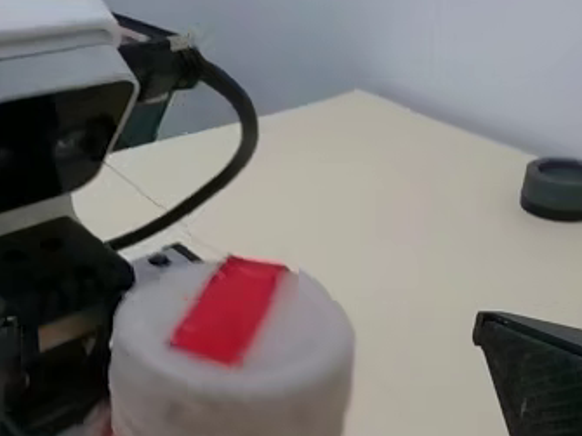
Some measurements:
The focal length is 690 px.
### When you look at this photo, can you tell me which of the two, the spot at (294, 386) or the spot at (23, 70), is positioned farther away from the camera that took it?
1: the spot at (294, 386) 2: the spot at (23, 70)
2: the spot at (23, 70)

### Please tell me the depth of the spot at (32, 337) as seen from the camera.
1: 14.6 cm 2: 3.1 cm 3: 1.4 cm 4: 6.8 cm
1: 14.6 cm

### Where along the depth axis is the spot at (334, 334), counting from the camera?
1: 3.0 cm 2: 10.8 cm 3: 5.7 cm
2: 10.8 cm

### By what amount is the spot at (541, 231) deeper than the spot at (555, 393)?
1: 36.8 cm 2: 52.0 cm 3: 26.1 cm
2: 52.0 cm

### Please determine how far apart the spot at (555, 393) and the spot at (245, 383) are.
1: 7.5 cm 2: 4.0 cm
2: 4.0 cm

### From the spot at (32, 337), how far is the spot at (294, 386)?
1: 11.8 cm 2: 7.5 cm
2: 7.5 cm

